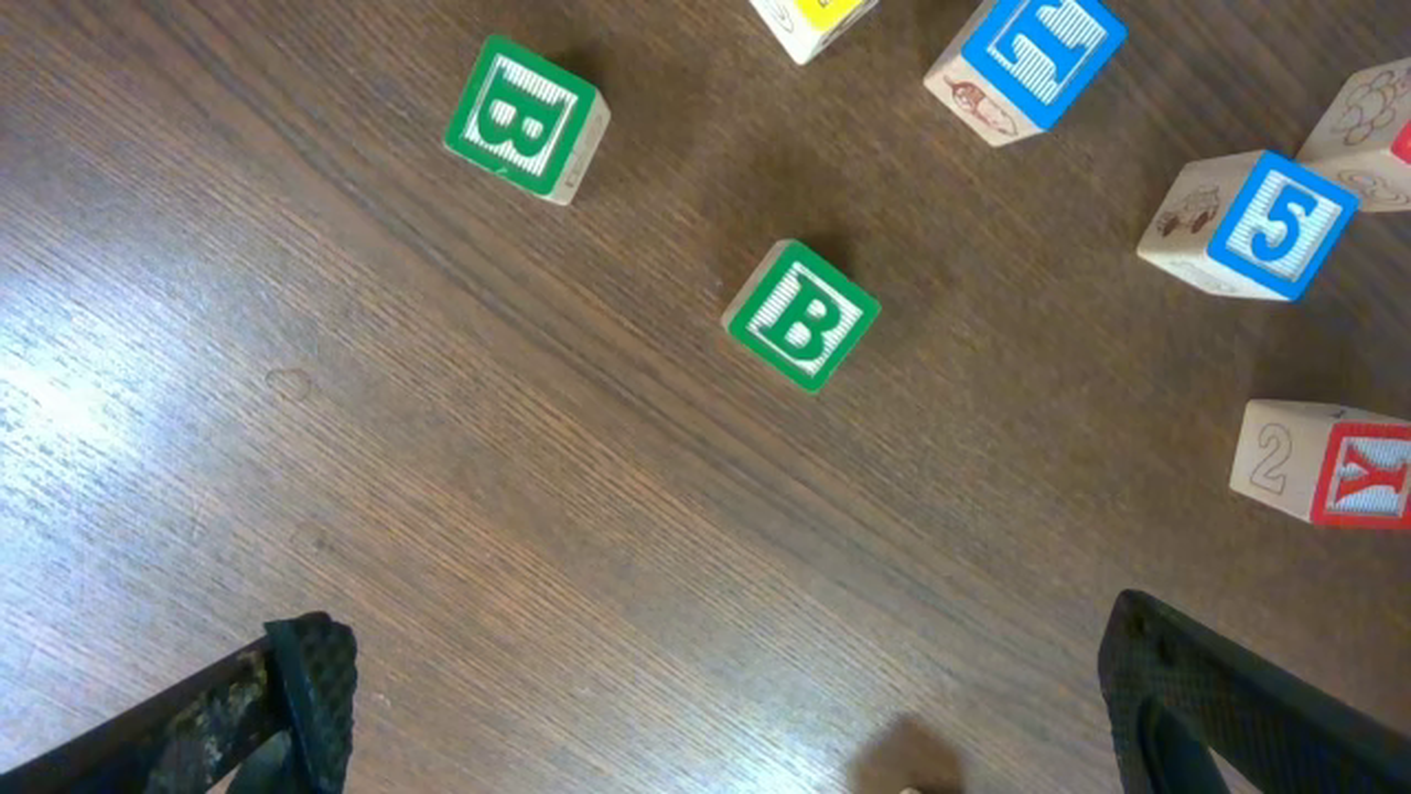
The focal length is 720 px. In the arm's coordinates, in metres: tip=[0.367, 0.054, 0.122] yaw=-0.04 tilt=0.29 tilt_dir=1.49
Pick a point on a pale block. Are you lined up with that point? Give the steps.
Pale block: at (1326, 453)
Going straight down, the gripper lands at: (697, 434)
Error right in the image ≈ 0.176 m
Error up in the image ≈ 0.003 m
Image right, in the arm's axes = (cos(yaw), sin(yaw)) = (cos(-0.04), sin(-0.04)) = (0.999, -0.040)
Image up, in the arm's axes = (-sin(yaw), cos(yaw)) = (0.040, 0.999)
Move = error right × image right + error up × image up = 0.176 × (0.999, -0.040) + 0.003 × (0.040, 0.999) = (0.176, -0.004) m
New position = tip + move = (0.367, 0.054) + (0.176, -0.004) = (0.543, 0.050) m
Distance to move = √(0.176² + (-0.004)²) = 0.176 m
Lined up (within 0.02 m)? 0.176 ≥ 0.02, so no
